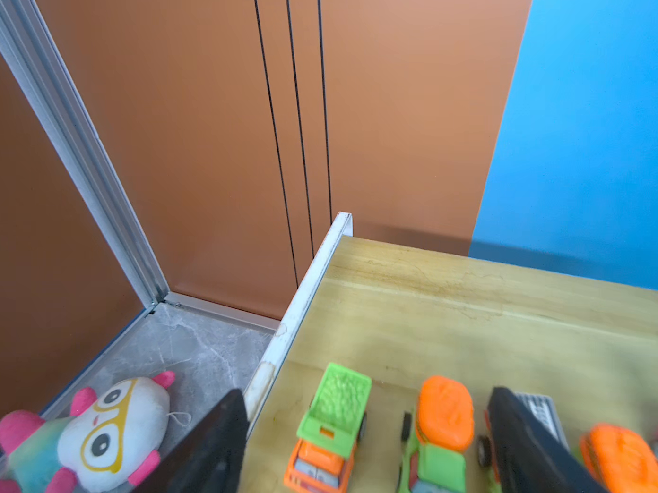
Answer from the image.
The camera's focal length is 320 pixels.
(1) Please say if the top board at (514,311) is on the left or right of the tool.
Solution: right
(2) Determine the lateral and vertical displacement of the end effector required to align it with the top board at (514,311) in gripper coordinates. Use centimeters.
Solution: right by 10.6 and down by 7.1
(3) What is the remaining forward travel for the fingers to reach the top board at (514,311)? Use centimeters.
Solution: 12.3
